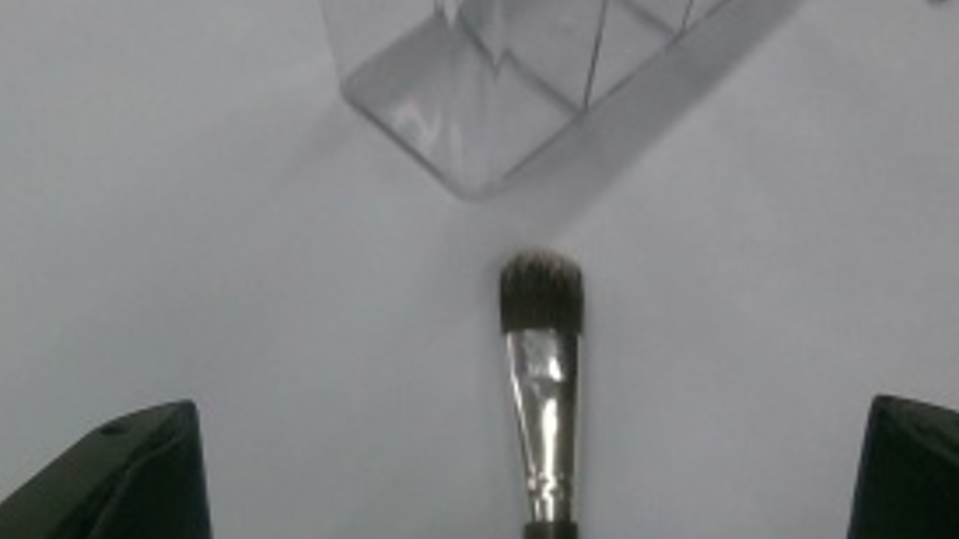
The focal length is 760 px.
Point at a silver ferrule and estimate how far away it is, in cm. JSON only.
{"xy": [540, 348], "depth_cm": 17.9}
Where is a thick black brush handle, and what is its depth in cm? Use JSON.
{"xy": [551, 537], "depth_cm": 16.0}
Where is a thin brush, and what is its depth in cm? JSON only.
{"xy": [540, 278], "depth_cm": 18.2}
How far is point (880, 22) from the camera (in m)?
0.224
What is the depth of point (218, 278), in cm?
19.5
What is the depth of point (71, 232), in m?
0.201
